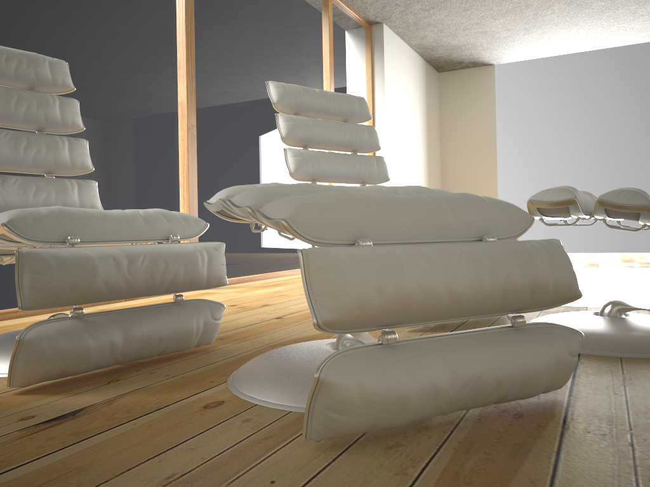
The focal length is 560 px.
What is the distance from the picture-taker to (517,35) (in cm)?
623

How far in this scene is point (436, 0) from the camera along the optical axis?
17.1 feet

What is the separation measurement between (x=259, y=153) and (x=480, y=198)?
9.68 feet

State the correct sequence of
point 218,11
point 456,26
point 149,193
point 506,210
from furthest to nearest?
point 456,26, point 218,11, point 149,193, point 506,210

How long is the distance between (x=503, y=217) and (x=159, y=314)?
0.85m

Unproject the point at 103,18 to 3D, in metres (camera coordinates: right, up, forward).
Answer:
(-1.07, 1.01, 2.72)

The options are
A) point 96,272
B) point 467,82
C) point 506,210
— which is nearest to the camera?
point 506,210

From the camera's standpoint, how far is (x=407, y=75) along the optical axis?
21.0ft

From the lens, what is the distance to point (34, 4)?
239cm

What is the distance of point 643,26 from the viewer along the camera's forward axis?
6028 millimetres

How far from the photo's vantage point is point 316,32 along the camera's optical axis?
4.74 meters

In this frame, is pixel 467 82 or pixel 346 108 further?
pixel 467 82

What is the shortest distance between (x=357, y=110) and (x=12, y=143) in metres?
1.44

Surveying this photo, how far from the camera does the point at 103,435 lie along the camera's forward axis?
0.91 meters

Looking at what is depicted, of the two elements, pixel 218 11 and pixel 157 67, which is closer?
pixel 157 67

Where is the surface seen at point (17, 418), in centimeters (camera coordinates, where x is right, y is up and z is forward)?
(-55, -34, 101)

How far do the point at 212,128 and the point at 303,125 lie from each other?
1285 mm

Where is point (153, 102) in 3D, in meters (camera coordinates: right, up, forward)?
(-0.92, 0.67, 3.01)

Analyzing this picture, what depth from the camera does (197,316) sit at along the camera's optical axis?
148 cm

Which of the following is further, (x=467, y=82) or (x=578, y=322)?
(x=467, y=82)

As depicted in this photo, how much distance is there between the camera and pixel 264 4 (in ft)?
13.2

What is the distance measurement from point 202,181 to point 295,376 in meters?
2.42

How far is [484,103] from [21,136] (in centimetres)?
650
